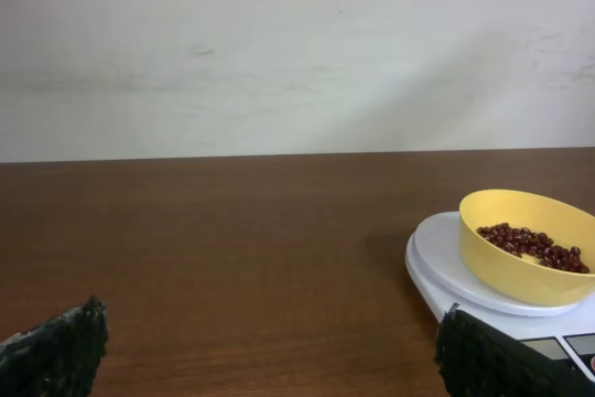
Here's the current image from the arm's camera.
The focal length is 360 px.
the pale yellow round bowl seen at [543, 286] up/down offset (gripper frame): down: 9.8 centimetres
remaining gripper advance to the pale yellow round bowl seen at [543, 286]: 13.4 centimetres
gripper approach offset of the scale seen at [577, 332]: 13.3 centimetres
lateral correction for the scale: right: 23.5 centimetres
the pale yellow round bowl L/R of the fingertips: right
